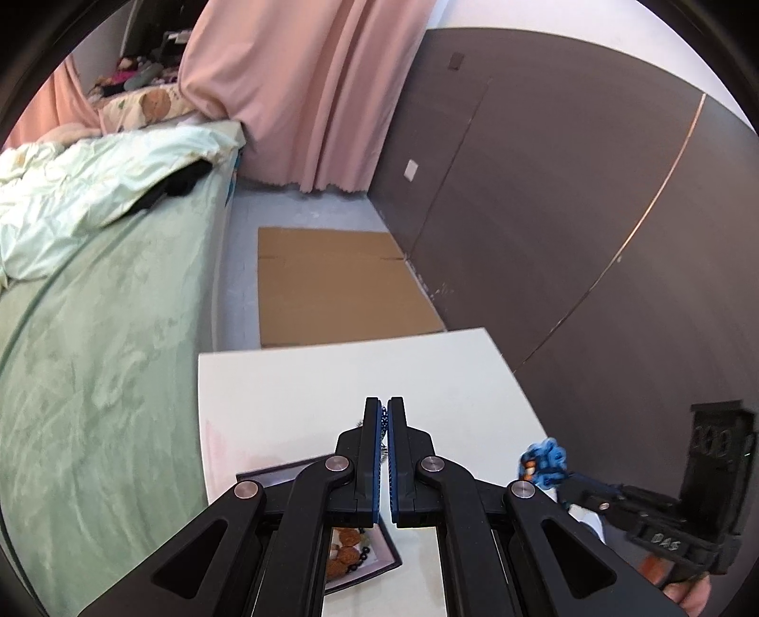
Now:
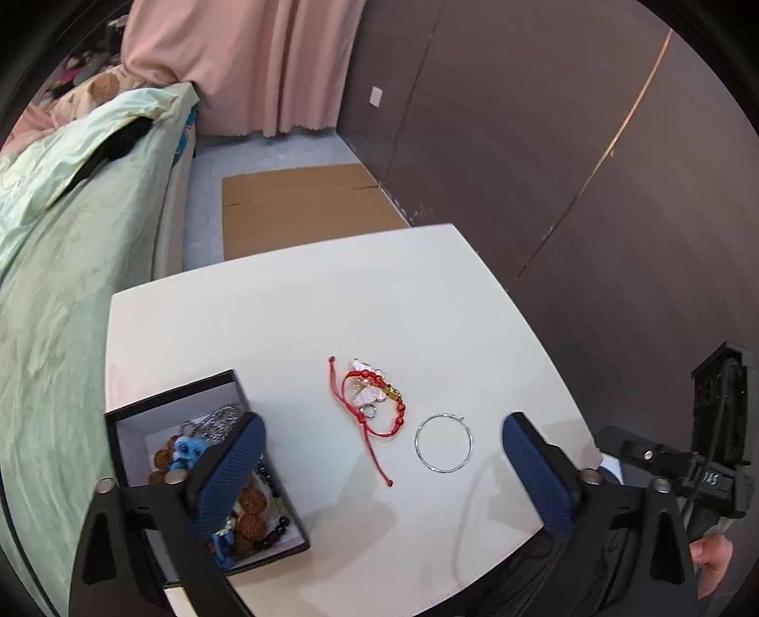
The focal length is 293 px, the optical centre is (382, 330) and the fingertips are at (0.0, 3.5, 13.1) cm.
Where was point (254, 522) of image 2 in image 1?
[351, 552]
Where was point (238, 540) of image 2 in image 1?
[338, 565]
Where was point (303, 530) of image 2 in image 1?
[394, 551]
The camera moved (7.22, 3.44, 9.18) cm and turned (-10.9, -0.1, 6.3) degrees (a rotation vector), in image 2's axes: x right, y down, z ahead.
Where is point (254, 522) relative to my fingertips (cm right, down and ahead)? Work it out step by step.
Match in image 1: (351, 552)
Lens distortion: too large to triangulate
Depth by eye ~ 13.9 cm
Right of the camera ~ -7.9 cm
Down from the camera ~ 11.9 cm
Offset = (right, down, depth) - fingertips = (-7.9, 11.9, 13.9) - (0.0, 3.5, 13.1) = (-7.9, 8.4, 0.8) cm
Between the fingers? no
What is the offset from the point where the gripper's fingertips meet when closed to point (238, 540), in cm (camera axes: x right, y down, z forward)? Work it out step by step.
Match in image 1: (338, 565)
Lens distortion: too large to triangulate
Depth by eye ~ 13.0 cm
Right of the camera ~ -8.9 cm
Down from the camera ~ 13.0 cm
Offset = (right, down, depth) - fingertips = (-8.9, 13.0, 13.0) - (0.0, 3.5, 13.1) = (-8.9, 9.5, -0.1) cm
Between the fingers? no
